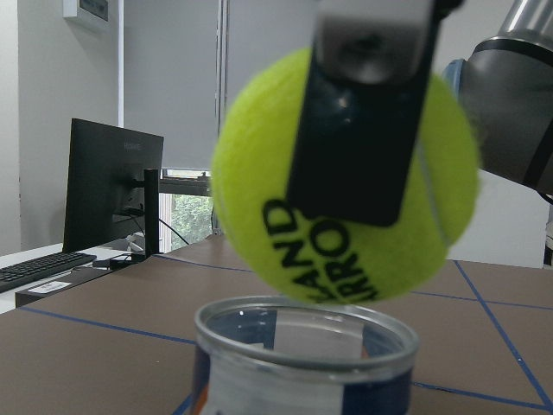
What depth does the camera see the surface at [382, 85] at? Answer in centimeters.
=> 13.9 centimeters
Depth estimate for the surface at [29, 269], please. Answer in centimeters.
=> 120.1 centimeters
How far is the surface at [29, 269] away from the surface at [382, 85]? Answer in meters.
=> 1.335 meters
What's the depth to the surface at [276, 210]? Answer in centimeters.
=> 16.8 centimeters
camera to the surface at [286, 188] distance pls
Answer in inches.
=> 6.4 inches
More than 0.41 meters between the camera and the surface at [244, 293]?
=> yes
